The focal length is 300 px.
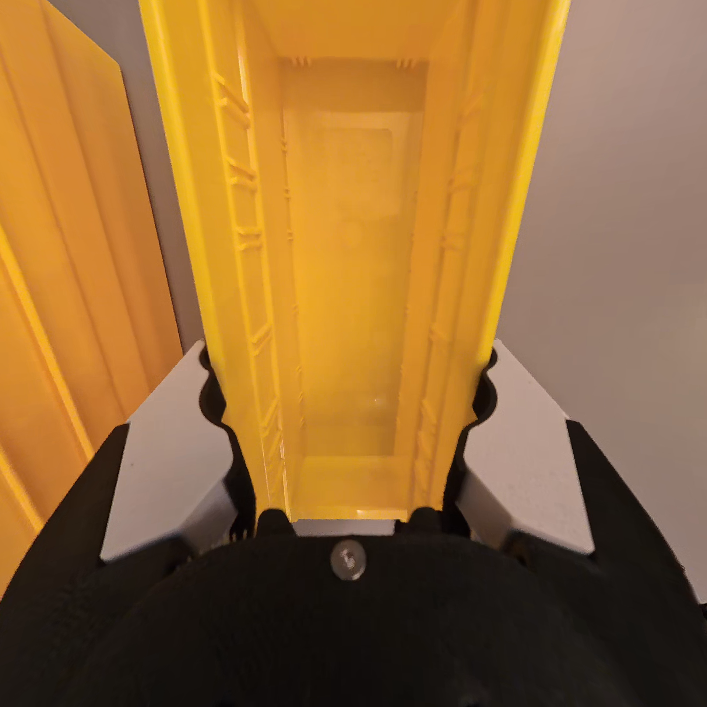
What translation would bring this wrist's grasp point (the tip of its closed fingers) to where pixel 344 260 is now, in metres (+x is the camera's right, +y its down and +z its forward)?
(-0.005, -0.047, 0.040)

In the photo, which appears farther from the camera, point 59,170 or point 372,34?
point 372,34

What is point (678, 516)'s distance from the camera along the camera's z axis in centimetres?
29.2

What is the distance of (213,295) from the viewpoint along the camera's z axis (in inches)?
4.10

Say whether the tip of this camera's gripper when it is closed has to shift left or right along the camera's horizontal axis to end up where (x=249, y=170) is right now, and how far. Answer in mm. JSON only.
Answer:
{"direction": "left", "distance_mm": 42}

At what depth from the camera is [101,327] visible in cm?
13.5

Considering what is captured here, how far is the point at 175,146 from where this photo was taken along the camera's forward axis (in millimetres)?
86

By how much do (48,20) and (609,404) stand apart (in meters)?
0.386

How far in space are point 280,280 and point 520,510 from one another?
15.1 cm

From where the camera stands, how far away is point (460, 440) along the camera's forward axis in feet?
0.250

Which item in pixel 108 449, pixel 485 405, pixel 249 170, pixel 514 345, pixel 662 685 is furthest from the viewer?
pixel 514 345

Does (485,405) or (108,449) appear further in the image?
(485,405)

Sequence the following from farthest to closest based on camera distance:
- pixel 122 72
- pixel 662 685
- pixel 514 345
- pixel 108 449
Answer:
pixel 514 345 > pixel 122 72 > pixel 108 449 > pixel 662 685

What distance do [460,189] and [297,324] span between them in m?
0.127

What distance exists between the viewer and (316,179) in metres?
0.174

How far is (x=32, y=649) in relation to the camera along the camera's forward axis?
0.044m

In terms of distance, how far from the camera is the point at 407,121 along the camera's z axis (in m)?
0.162

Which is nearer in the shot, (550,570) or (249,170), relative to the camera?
(550,570)

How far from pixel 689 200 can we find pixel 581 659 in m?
0.264

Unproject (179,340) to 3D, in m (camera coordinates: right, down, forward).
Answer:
(-0.124, -0.010, 0.210)

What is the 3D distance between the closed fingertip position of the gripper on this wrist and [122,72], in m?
0.180

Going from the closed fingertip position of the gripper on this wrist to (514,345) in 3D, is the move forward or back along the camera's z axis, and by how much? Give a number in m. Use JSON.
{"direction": "forward", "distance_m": 0.066}

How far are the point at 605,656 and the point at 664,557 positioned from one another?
0.084 ft

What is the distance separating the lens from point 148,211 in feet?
0.576

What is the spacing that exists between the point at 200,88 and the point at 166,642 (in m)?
0.133

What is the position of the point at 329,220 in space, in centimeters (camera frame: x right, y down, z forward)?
(-1.5, -8.2, 18.3)

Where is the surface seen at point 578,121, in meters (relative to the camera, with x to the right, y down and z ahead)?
(0.126, -0.130, 0.167)
